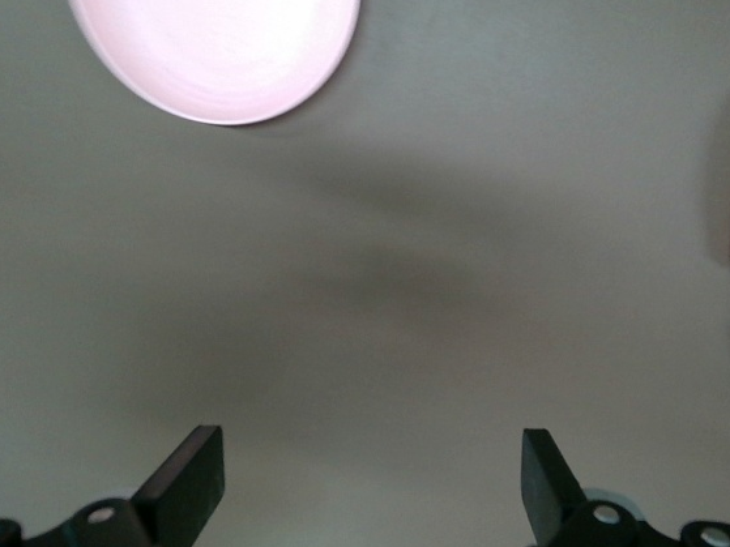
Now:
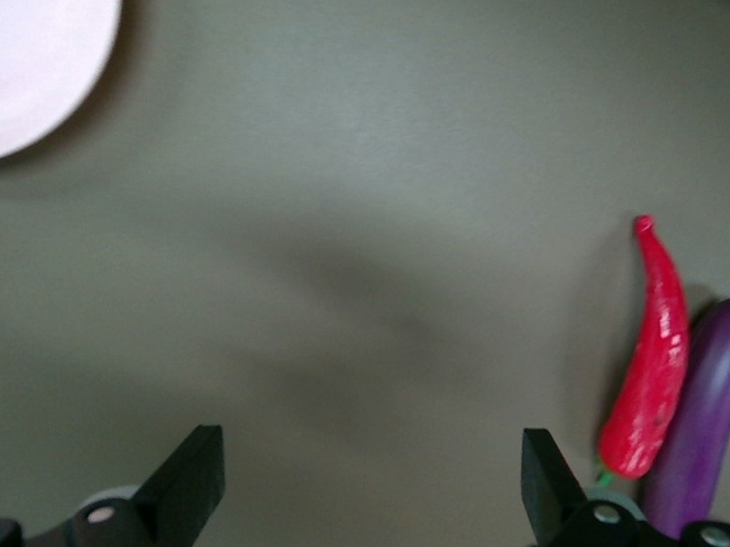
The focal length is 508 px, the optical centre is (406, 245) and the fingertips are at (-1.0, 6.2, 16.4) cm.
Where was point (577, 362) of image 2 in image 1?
[715, 192]
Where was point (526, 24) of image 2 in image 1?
out of view
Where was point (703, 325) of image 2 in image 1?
out of view
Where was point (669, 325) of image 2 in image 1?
out of view
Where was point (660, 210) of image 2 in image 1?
out of view
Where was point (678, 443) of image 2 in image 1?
out of view
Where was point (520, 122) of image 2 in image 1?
[654, 9]
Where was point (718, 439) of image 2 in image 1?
out of view
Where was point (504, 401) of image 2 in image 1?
[649, 232]
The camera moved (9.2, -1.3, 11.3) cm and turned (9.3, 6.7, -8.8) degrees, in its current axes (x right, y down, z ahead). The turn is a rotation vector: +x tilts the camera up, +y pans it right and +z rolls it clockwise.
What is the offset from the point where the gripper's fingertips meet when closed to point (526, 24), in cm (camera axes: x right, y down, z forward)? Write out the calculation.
In image 1: out of view, so can't triangulate
Depth: about 29.0 cm
Right of the camera: about 6.9 cm
Down from the camera: about -12.8 cm
From the fingertips = (right, down, depth) - fingertips = (6.9, -12.8, 29.0) - (-1.0, 6.2, 16.4) = (7.9, -19.0, 12.6) cm
If I closed now, would that point be between the fingertips? no
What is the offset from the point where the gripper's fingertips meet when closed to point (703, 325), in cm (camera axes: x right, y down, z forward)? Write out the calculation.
In image 1: out of view, so can't triangulate
Depth: about 30.6 cm
Right of the camera: about 18.1 cm
Down from the camera: about 4.9 cm
From the fingertips = (right, down, depth) - fingertips = (18.1, 4.9, 30.6) - (-1.0, 6.2, 16.4) = (19.1, -1.3, 14.2) cm
If I closed now, would that point be between the fingertips? no
